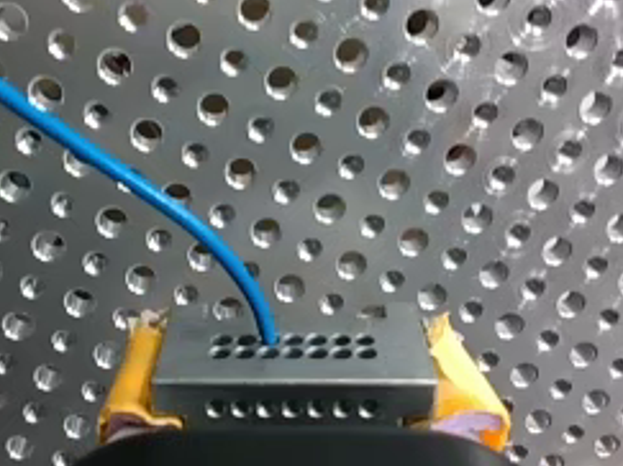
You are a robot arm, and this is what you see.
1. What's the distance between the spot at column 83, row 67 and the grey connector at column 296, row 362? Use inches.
around 4.9 inches
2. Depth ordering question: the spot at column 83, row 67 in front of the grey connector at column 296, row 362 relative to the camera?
no
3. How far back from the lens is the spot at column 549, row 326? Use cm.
around 25.1 centimeters
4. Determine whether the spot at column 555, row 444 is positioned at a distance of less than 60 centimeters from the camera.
yes
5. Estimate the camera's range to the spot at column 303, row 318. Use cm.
around 24.0 centimeters
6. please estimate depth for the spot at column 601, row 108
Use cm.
around 22.8 centimeters
